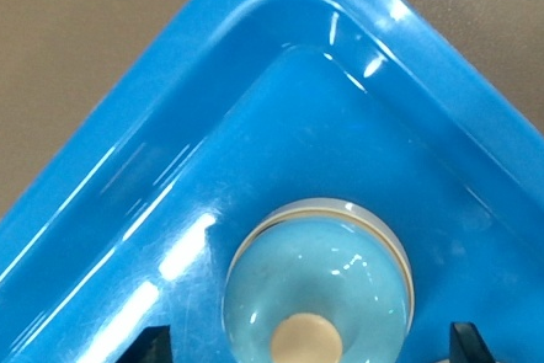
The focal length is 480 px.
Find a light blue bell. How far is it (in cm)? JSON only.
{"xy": [318, 320], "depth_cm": 13.4}
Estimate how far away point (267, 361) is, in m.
0.140
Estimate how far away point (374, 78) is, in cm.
15.2
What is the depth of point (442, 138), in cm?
15.0
